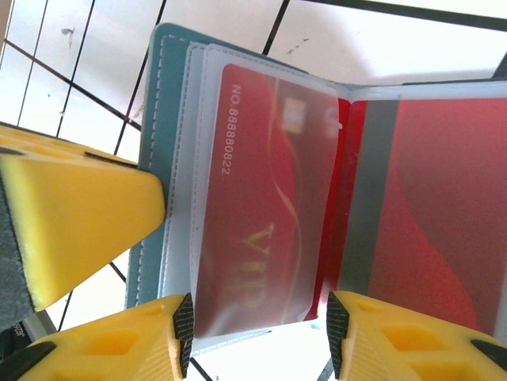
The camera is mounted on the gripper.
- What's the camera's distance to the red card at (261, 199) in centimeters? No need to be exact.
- 10 cm
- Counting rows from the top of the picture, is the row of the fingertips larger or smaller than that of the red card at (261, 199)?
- larger
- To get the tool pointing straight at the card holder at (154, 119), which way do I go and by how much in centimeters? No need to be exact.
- 3 cm left, 5 cm up
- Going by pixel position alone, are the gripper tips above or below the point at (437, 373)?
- above
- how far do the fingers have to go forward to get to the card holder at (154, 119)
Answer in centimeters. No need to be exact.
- 2 cm
